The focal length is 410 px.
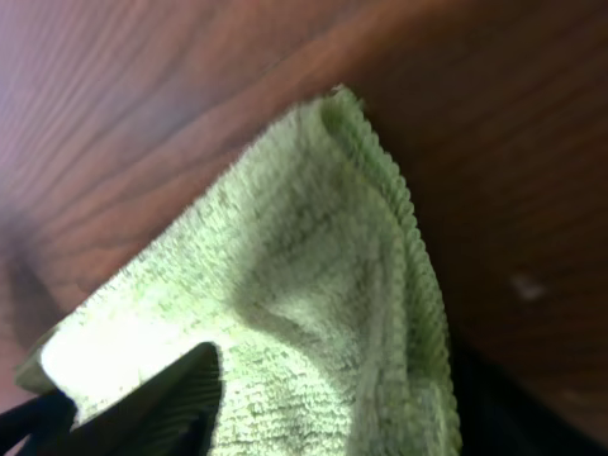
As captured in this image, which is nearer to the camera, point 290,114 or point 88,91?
point 290,114

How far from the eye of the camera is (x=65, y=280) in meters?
0.245

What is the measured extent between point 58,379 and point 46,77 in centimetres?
16.9

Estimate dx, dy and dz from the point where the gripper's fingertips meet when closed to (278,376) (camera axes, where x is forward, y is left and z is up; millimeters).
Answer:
(29, 15, -10)

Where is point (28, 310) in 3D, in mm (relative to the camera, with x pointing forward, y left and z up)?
(303, 192, -58)

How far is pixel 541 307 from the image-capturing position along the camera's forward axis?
0.078m

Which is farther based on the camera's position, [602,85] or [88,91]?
[88,91]

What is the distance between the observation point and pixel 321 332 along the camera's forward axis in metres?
0.107

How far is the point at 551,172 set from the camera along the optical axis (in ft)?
0.236

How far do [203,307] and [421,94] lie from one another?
9.7cm

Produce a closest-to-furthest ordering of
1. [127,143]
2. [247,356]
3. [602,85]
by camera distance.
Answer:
1. [602,85]
2. [247,356]
3. [127,143]

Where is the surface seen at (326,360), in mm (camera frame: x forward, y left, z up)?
(108, -6, -35)

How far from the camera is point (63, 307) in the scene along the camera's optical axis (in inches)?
10.04

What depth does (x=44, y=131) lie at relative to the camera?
220 mm

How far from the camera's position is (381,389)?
0.078m

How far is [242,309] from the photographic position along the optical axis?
126 mm

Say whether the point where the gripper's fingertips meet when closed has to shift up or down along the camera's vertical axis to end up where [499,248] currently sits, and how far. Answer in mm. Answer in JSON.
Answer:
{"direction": "up", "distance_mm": 30}

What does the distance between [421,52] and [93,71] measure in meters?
0.147

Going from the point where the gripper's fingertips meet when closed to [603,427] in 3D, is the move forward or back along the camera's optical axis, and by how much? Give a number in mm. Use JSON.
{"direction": "back", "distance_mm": 20}

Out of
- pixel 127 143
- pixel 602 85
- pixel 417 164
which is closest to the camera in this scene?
pixel 602 85

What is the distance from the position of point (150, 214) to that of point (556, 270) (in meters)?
0.144

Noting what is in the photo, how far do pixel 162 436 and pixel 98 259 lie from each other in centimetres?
16.0

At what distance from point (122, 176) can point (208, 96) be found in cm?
6.8

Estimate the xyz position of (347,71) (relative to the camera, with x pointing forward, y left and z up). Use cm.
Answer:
(9.6, -1.1, 3.7)

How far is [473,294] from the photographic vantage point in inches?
3.40

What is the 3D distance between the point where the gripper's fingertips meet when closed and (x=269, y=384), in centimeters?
4.0
